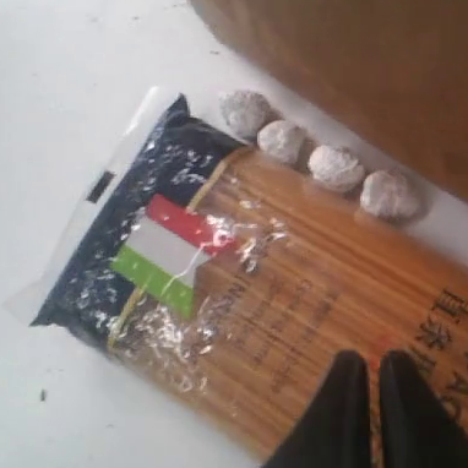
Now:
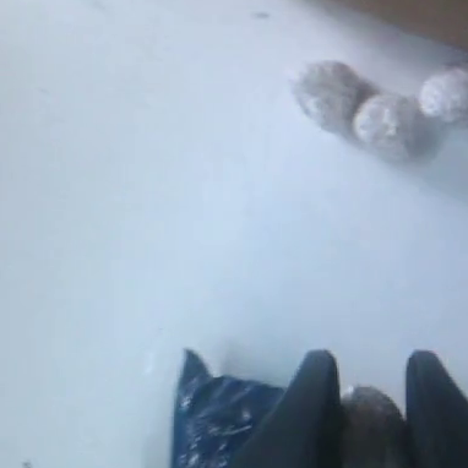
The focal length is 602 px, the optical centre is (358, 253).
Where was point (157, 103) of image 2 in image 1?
[122, 95]
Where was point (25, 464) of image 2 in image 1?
out of view
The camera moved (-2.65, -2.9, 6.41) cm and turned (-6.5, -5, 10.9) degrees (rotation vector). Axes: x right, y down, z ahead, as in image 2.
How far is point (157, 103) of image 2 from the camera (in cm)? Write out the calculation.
In image 1: (122, 95)
Lens distortion: small
With the camera's turn undone = (122, 95) rotated by (6.5, 5, -10.9) degrees = (142, 70)
Disparity in y = 70 - 103 = -33 px
Pixels from centre = 70 - 253 = -183 px
Depth = (focal length · move down - pixels from centre · move ahead) / disparity = (602 · (-2.9) - (-183) · 6.41) / (-33) = (-1745.8 - (-1173.03)) / (-33) = -572.77 / (-33) = 17.4 cm
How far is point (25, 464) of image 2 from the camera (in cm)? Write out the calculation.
In image 1: out of view, so can't triangulate
Depth ≈ 18.7 cm
